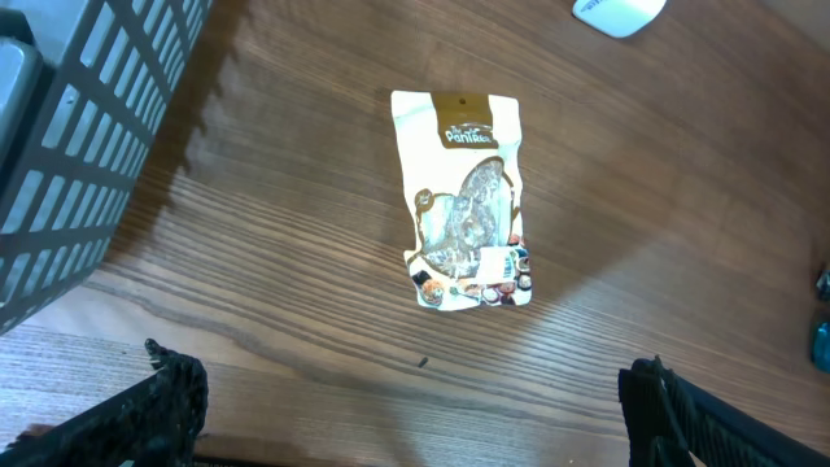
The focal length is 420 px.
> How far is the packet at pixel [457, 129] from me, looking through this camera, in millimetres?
Somewhere near 428 millimetres.
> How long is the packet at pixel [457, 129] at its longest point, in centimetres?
That's around 22 centimetres.
